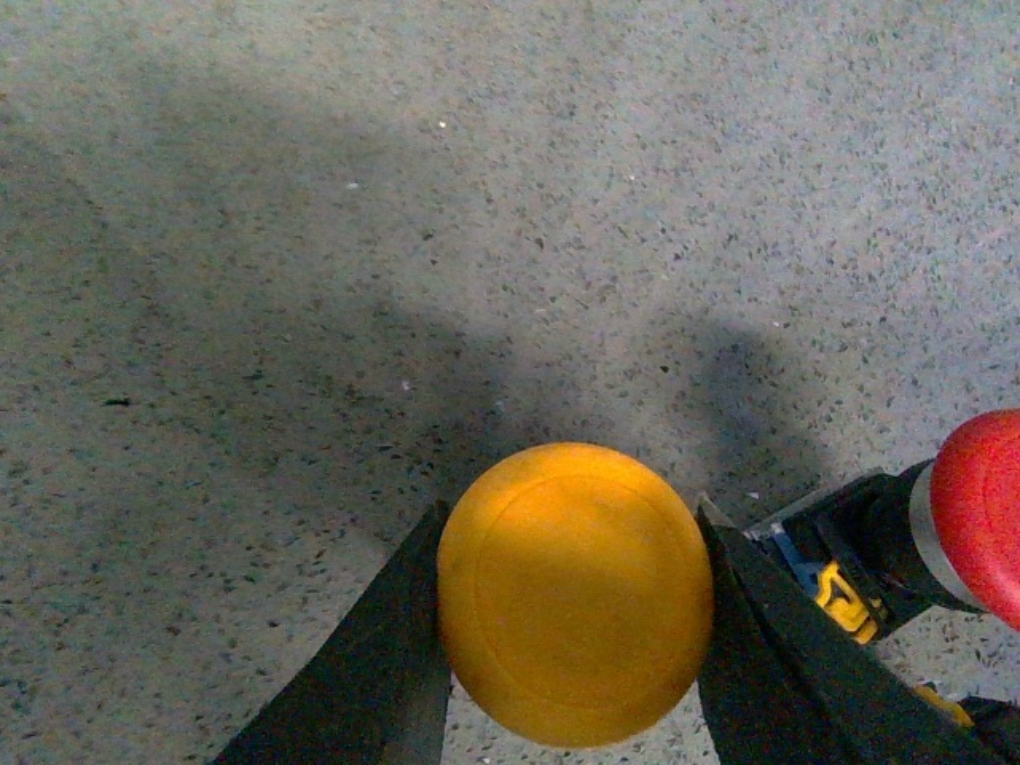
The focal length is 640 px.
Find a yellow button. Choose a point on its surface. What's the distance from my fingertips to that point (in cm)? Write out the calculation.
Where the fingertips would meet: at (565, 526), depth ≈ 10.2 cm
Yellow button: at (572, 593), depth ≈ 8.2 cm
Forward = object depth - fingertip depth = 8.2 - 10.2 = -2.0 cm
Right of the fingertips ≈ -0.1 cm
Down from the fingertips ≈ 0.5 cm
Straight-line distance = √(forward² + right² + down²) = √((-2.0)² + (-0.1)² + 0.5²) = 2.1 cm
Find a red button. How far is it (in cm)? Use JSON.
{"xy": [984, 509], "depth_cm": 9.8}
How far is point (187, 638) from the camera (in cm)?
14.9
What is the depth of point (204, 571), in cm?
15.6
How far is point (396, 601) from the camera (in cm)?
7.6
